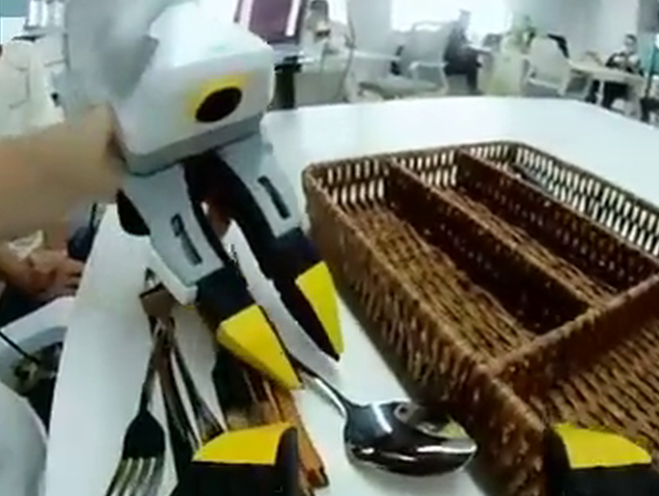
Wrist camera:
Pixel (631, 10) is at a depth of 330.9 centimeters.
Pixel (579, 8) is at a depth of 380.7 centimeters.
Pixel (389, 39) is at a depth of 365.8 centimeters.
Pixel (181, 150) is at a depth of 18.2 centimeters.
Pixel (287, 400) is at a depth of 19.3 centimeters.
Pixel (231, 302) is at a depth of 18.7 centimeters.
